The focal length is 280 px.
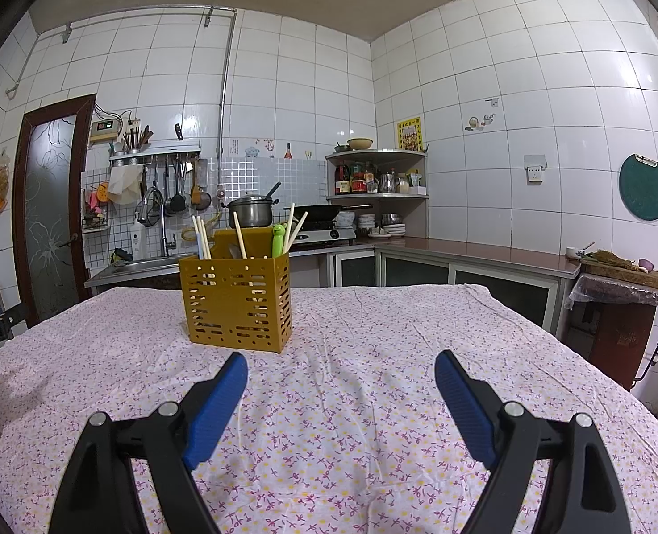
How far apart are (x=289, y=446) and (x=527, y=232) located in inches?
65.55

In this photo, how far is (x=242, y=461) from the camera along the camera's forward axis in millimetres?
172

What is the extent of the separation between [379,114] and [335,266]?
1.590m

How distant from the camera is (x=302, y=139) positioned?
1890 mm

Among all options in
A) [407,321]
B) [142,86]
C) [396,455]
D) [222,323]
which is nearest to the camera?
[396,455]

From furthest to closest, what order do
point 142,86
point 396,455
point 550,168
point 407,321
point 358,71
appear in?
1. point 358,71
2. point 142,86
3. point 550,168
4. point 407,321
5. point 396,455

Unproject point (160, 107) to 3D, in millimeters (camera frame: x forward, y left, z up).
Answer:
(1301, 1096, 1037)

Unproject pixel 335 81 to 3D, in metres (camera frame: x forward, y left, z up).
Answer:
(1.950, -0.035, 1.578)

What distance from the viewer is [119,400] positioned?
21.7 cm

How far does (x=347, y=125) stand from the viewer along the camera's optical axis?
2.081m

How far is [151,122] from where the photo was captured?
1.295m

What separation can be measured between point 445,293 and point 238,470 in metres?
0.557

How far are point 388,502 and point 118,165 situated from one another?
1.791 meters

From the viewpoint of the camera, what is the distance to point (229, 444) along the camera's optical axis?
0.623ft

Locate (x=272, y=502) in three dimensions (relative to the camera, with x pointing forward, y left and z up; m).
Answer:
(0.134, 0.041, -0.161)

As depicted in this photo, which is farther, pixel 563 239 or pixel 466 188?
pixel 466 188

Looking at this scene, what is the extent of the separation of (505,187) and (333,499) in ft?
5.784

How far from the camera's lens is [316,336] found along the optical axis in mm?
410

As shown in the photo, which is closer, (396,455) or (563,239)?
(396,455)

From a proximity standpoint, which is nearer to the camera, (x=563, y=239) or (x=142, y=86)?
(x=563, y=239)

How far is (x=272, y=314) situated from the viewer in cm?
36.0

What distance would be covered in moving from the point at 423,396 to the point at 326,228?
1.387 meters

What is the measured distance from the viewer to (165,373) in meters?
0.287
